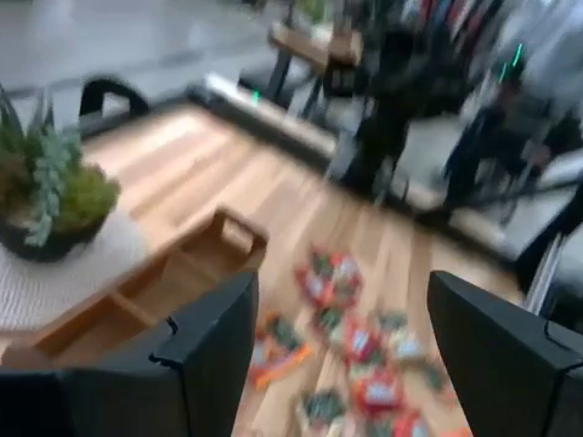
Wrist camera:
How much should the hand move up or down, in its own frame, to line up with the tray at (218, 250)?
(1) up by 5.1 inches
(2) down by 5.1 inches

2

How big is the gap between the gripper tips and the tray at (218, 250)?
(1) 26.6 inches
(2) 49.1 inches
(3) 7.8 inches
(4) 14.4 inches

4

